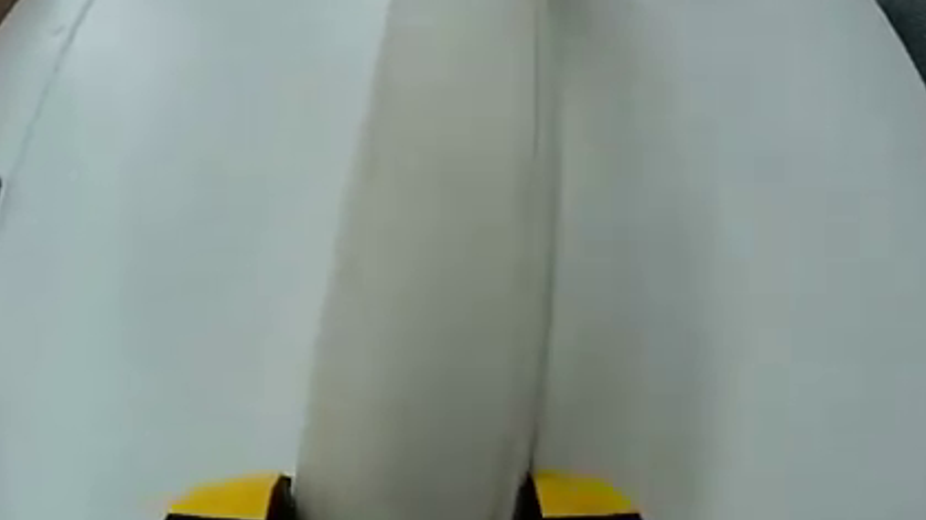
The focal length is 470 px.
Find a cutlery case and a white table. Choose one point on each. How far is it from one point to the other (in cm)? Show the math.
Cutlery case: pixel (442, 278), depth ≈ 10.8 cm
White table: pixel (790, 278), depth ≈ 12.0 cm
Offset across the image ≈ 11.8 cm
Depth offset = 12.0 - 10.8 = 1.2 cm
Distance = √(offset across the image² + depth offset²) = √(11.8² + 1.2²) = 11.9 cm
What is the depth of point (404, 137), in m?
0.120
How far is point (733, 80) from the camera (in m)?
0.144
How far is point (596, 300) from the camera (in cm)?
13.3
